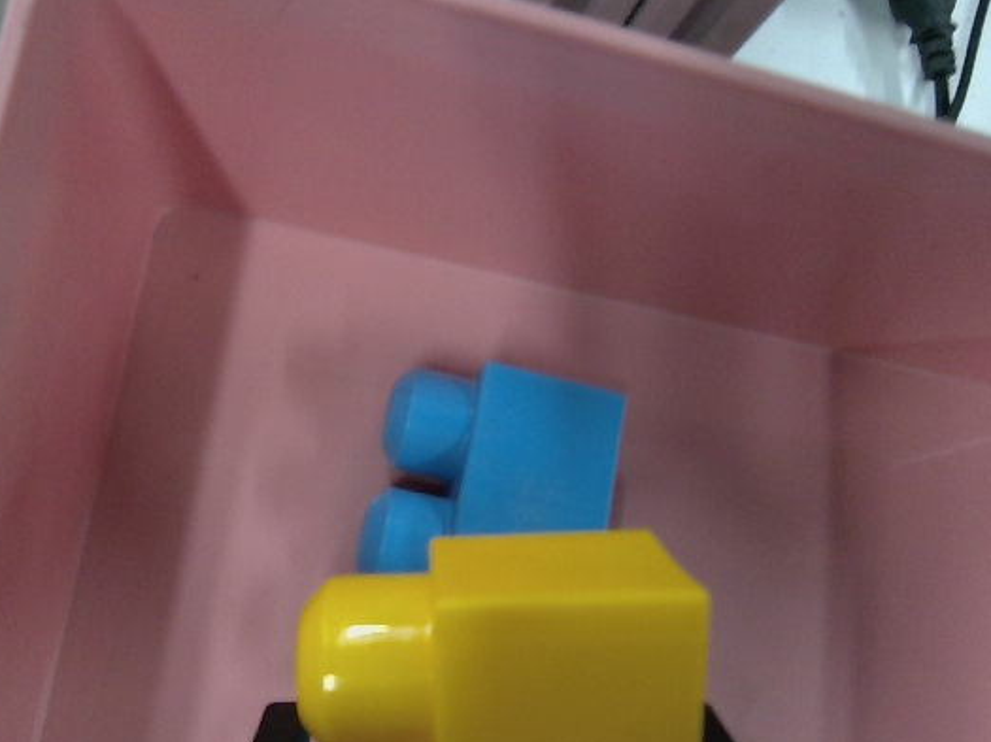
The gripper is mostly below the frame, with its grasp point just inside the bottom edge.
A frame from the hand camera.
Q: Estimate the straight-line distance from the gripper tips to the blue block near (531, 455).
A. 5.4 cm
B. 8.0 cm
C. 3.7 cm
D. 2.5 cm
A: B.
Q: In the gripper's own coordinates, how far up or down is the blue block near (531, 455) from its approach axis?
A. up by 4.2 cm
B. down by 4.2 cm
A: A.
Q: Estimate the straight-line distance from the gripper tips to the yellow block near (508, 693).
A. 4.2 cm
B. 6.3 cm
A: A.
